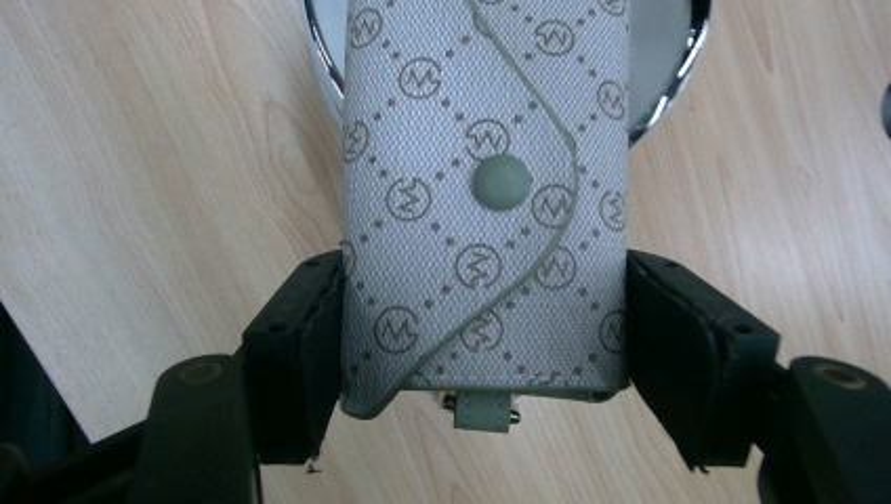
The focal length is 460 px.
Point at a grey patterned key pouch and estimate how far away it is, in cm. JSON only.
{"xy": [486, 103], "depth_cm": 7.9}
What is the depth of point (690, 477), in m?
0.284
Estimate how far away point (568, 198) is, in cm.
8.0
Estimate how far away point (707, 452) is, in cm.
6.9
